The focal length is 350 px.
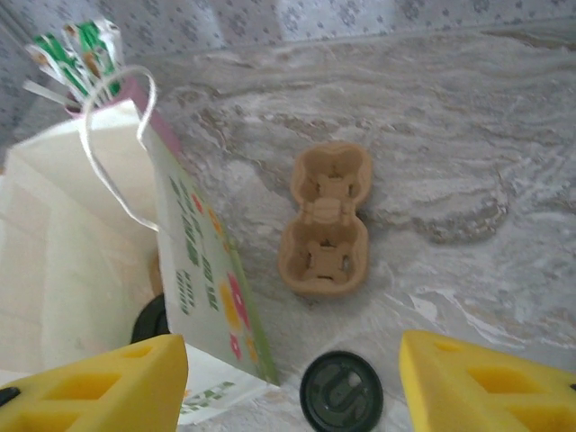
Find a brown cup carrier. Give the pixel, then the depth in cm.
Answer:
(325, 221), 43.6 cm

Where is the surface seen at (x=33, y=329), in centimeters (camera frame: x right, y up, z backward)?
(-18.0, -8.0, -24.5)

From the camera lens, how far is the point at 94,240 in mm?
361

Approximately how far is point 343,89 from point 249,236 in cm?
31.2

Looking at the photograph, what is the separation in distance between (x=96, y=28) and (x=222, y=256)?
1.212 ft

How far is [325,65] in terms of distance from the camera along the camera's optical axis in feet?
2.160

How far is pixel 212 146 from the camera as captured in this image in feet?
2.031

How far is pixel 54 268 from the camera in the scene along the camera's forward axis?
0.291 meters

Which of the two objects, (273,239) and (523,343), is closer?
(523,343)

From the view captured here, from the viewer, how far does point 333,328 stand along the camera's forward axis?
419mm

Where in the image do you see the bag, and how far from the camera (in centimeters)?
[205,261], 28.3 centimeters

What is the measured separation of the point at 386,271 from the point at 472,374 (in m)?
0.380

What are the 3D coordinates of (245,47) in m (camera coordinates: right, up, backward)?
(-0.096, 0.370, -0.764)

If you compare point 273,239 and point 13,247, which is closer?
point 13,247

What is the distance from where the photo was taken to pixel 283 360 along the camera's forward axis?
41.4 cm

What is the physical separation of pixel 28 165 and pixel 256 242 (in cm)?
28.1

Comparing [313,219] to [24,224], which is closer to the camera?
[24,224]

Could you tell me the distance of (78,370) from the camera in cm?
7.2

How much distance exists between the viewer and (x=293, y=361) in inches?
16.17
